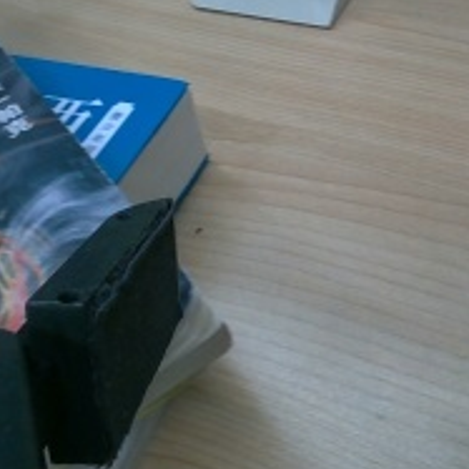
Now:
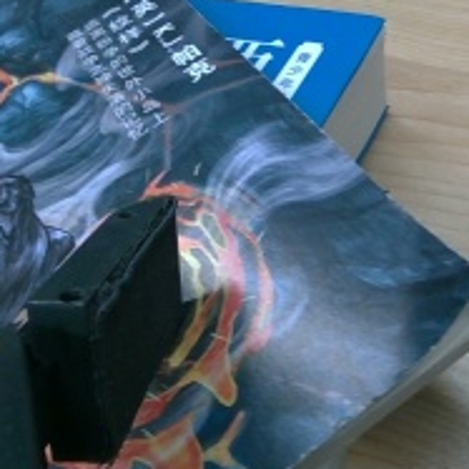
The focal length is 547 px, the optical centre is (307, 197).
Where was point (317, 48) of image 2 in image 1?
[128, 108]
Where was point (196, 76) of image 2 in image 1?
[15, 132]
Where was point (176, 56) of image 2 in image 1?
[0, 114]
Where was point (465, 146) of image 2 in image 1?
[269, 189]
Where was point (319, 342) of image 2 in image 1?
hidden
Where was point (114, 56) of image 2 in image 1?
out of view
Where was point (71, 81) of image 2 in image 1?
out of view
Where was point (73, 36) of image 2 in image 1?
out of view
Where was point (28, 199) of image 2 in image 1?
out of view
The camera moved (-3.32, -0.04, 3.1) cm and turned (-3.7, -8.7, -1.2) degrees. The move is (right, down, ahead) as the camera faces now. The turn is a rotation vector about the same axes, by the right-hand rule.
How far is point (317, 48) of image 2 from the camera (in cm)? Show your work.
Same point in image 1: (128, 108)
Lens distortion: small
With the camera's turn undone = (128, 108) rotated by (3.7, 8.7, 1.2) degrees = (217, 72)
Parallax in x = 217 − 317 = -100 px
Pixels from centre = 217 − 307 = -90 px
Depth = (focal length × move right − pixels from centre × move ahead) / parallax = (547 × (-3.32) − (-90) × 3.1) / (-100) = (-1816.04 − (-279)) / (-100) = -1537.04 / (-100) = 15.4 cm
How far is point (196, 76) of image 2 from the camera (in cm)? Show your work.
Same point in image 1: (15, 132)
Lens distortion: small
With the camera's turn undone = (15, 132) rotated by (3.7, 8.7, 1.2) degrees = (114, 96)
Parallax in x = 114 − 196 = -82 px
Pixels from centre = 114 − 307 = -193 px
Depth = (focal length × move right − pixels from centre × move ahead) / parallax = (547 × (-3.32) − (-193) × 3.1) / (-82) = (-1816.04 − (-598.3)) / (-82) = -1217.74 / (-82) = 14.9 cm
